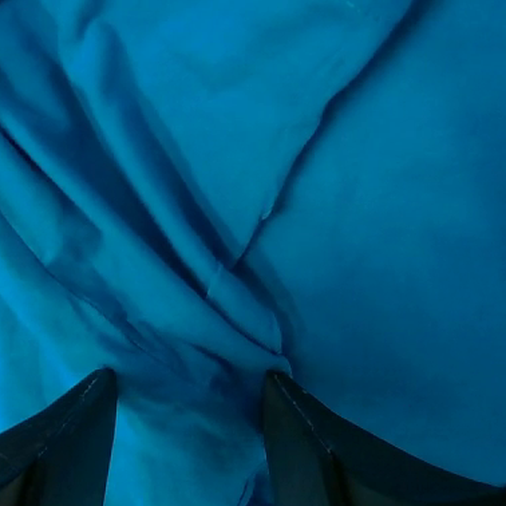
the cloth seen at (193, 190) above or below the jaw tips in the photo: Above.
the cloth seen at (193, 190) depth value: 13.8cm.
